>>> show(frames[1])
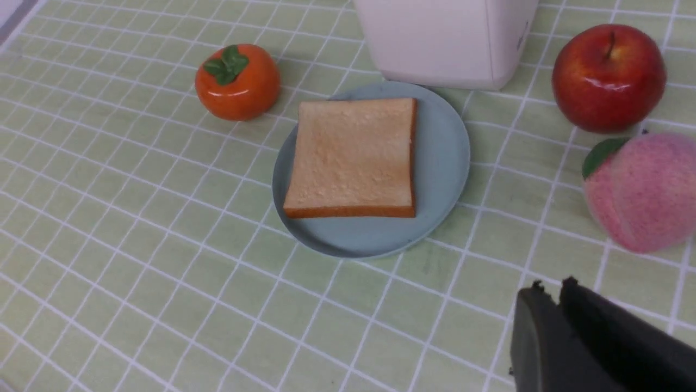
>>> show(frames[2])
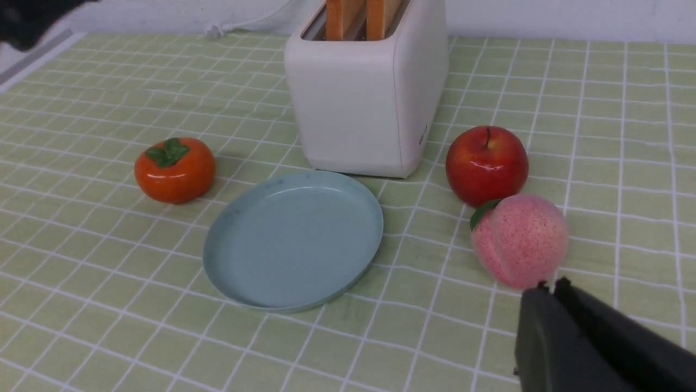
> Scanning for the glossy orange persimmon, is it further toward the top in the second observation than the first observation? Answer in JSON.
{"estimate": "no"}
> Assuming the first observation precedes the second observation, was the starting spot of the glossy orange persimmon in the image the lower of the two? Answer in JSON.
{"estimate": "no"}
